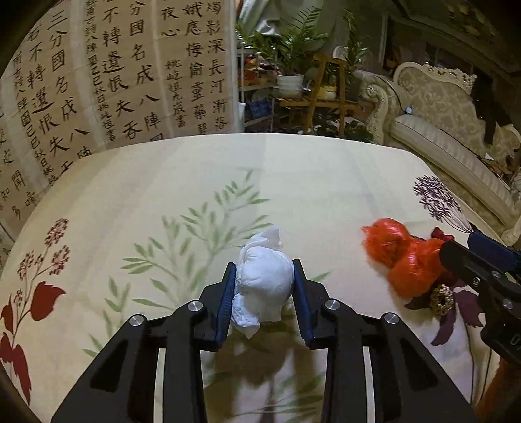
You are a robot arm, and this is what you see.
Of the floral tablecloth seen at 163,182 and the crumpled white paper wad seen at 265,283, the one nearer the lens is the crumpled white paper wad.
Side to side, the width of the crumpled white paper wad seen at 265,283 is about 2.8cm.
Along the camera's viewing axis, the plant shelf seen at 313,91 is 90.4cm out.
